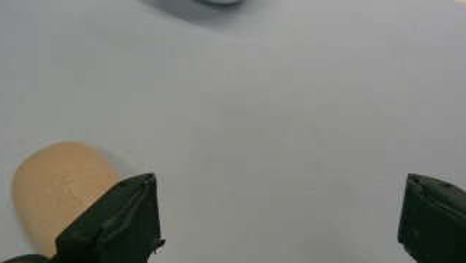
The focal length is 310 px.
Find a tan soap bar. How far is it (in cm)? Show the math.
Position in the image: (62, 178)
Edges: (23, 225), (91, 147)
Size in the image = sqrt((91 - 23)**2 + (225 - 147)**2) = 103 px
Actual size ~ 5.9 cm
Depth = focal length * actual size / size in the image = 310 * 5.9 / 103 = 17.8 cm
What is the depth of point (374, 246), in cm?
19.9
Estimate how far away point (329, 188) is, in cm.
21.9
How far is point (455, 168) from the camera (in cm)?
23.2
